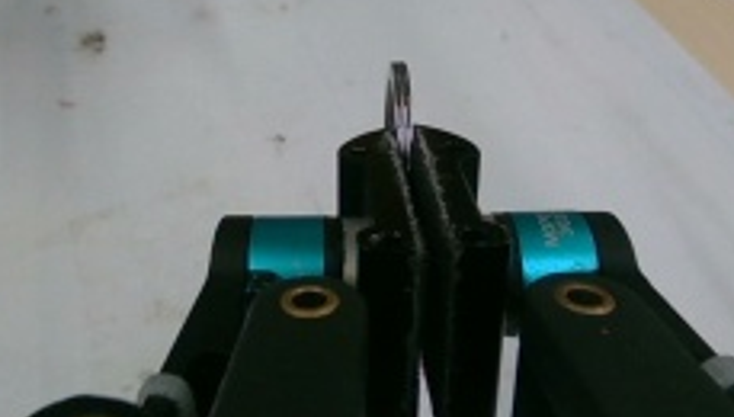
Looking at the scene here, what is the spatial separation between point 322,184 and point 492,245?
0.957ft

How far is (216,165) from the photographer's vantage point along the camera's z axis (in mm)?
379

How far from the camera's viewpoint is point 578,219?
3.55 inches

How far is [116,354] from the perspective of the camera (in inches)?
12.51

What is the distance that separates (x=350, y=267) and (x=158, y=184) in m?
0.307

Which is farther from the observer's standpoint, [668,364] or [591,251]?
[591,251]

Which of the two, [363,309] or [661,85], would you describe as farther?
[661,85]

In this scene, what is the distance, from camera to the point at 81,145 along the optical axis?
390mm

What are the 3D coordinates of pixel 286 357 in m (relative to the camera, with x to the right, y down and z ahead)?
(-0.007, 0.014, 0.064)

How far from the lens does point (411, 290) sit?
0.085m

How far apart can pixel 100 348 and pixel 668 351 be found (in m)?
0.300

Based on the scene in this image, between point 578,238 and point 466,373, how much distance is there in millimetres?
21

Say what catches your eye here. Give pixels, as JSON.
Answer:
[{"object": "thin metal ring", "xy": [399, 107]}]

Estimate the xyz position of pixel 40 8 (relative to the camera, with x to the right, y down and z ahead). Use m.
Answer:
(-0.228, -0.139, 0.464)

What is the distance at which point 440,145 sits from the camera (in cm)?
10.7

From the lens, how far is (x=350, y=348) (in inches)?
2.60

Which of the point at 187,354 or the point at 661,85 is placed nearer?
the point at 187,354

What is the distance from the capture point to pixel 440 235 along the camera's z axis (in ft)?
0.282
